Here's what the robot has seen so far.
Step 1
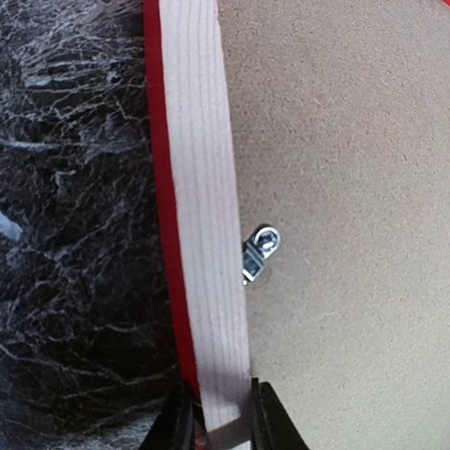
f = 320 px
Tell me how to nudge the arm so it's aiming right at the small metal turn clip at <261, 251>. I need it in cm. 1.1cm to the right and 4.2cm up.
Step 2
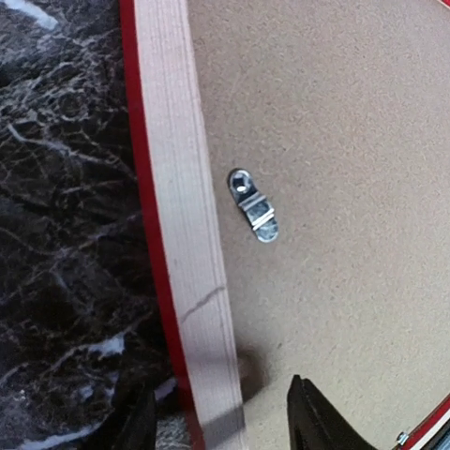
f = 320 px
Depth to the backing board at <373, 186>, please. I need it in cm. About 12.6cm.
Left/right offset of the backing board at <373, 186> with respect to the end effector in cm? 6.5cm to the right.
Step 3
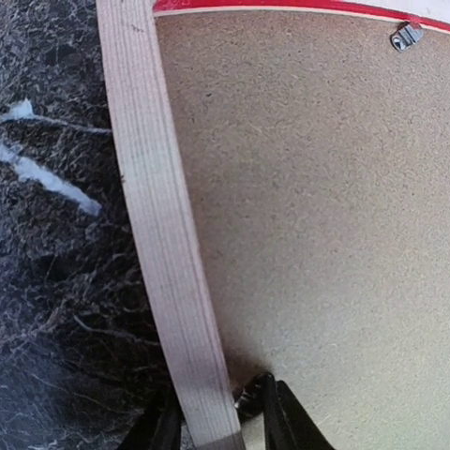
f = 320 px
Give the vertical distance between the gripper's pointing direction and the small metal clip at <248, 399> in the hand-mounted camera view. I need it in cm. 0.9cm down.
